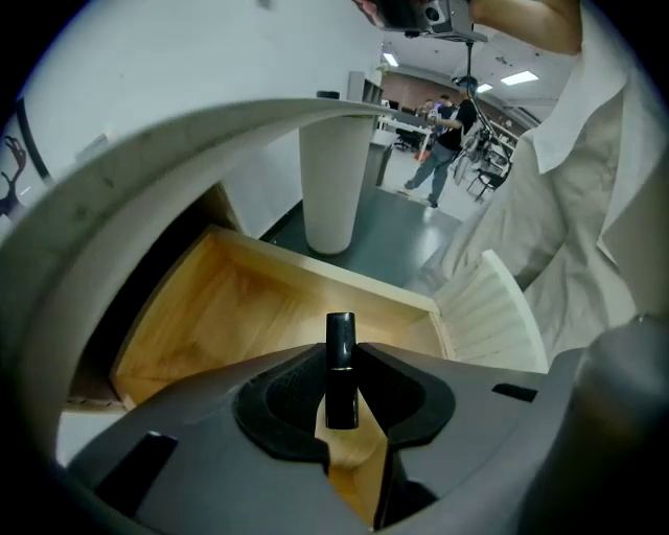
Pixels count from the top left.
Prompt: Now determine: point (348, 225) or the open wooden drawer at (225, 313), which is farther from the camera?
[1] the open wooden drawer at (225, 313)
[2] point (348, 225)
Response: [2] point (348, 225)

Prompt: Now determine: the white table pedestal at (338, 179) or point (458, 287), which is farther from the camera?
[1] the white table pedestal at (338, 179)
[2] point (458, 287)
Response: [1] the white table pedestal at (338, 179)

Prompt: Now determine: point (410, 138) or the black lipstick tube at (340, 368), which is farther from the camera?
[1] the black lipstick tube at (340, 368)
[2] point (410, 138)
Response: [2] point (410, 138)

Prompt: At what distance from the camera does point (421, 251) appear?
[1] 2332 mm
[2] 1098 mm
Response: [2] 1098 mm

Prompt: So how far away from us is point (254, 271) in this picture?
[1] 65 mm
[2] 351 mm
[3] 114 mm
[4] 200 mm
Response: [4] 200 mm

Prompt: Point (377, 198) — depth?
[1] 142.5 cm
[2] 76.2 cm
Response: [1] 142.5 cm

